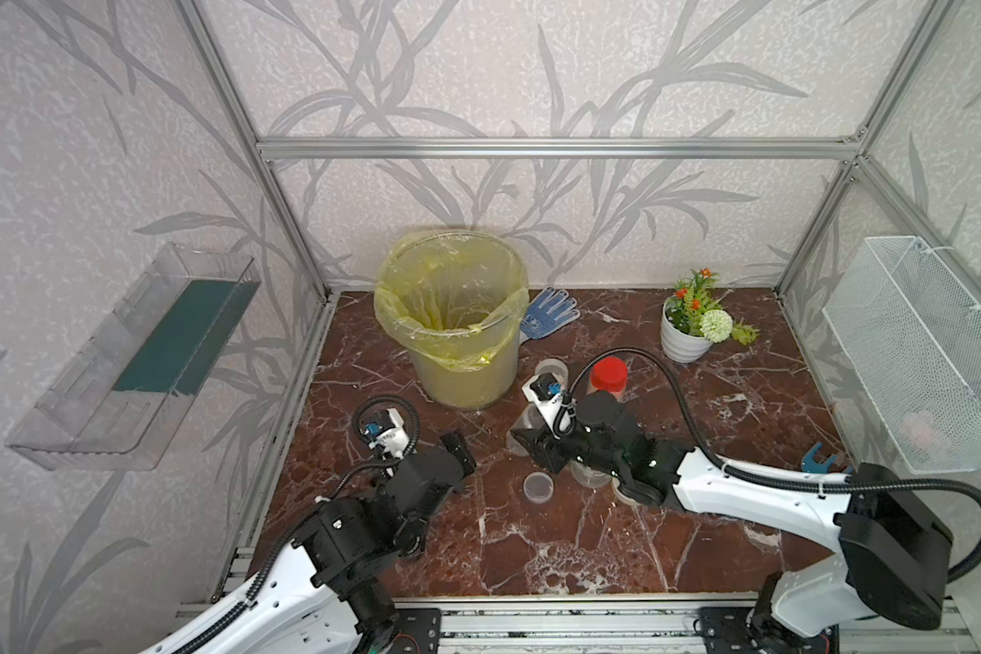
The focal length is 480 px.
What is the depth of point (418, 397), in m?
1.033
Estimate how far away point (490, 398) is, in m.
0.998
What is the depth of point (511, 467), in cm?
93.6
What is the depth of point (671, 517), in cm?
87.5
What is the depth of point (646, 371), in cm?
108.0
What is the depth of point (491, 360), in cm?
85.7
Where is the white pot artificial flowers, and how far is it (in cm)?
(691, 321), 98.6 cm
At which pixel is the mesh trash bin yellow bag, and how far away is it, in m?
(458, 301), 1.019 m
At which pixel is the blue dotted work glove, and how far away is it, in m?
(552, 309), 1.185 m
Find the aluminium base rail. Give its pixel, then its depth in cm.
(477, 632), 76.7 cm
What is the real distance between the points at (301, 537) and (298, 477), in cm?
48.2
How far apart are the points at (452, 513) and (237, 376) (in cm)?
49.7
